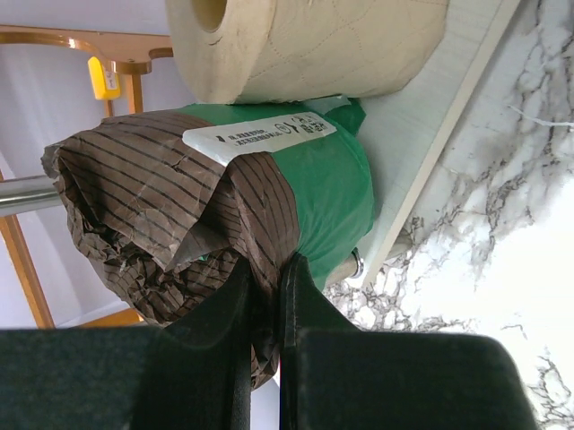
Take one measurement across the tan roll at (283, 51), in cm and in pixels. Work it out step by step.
True size ≈ 14.1 cm
Opposite edges: (174, 51), (431, 51)
Size in pixels = 431 − 174 = 257 px
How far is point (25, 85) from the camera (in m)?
0.386
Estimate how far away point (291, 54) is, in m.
0.147
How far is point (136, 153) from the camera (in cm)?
10.7
